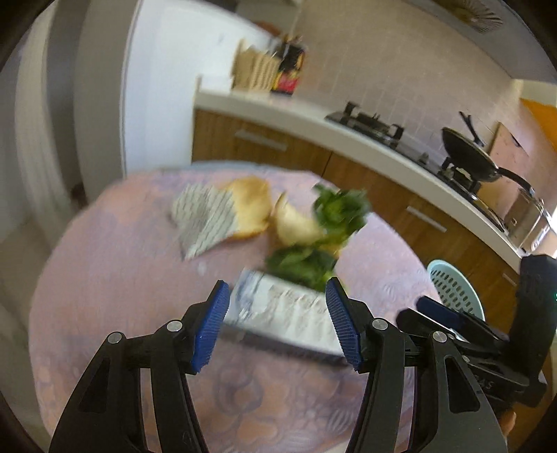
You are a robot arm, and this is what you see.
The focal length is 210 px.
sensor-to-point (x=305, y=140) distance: 471 mm
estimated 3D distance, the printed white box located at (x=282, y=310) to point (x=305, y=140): 420 mm
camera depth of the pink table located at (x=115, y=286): 165 mm
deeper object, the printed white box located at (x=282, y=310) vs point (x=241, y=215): point (x=241, y=215)
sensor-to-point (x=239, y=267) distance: 232 mm
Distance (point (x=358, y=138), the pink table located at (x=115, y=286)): 498 mm
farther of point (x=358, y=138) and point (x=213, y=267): point (x=358, y=138)
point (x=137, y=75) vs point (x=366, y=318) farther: point (x=137, y=75)
